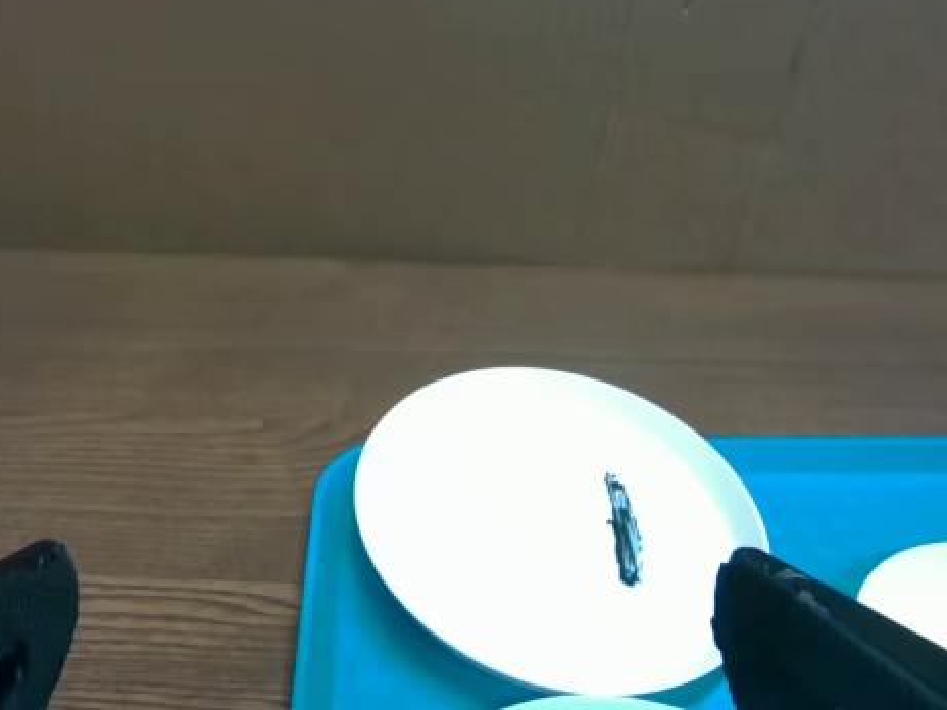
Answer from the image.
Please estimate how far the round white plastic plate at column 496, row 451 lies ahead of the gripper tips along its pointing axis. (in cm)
21.8 centimetres
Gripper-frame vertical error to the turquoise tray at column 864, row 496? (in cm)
15.5 centimetres down
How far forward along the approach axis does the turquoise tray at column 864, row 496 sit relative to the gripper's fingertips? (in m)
0.209 metres
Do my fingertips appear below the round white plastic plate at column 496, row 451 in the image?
yes
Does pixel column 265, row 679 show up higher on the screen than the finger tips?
no
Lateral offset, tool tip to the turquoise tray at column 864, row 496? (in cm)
25.0 centimetres right
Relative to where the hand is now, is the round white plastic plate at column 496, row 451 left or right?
right
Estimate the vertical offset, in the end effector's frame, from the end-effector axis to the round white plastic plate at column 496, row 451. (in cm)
13.2 centimetres down
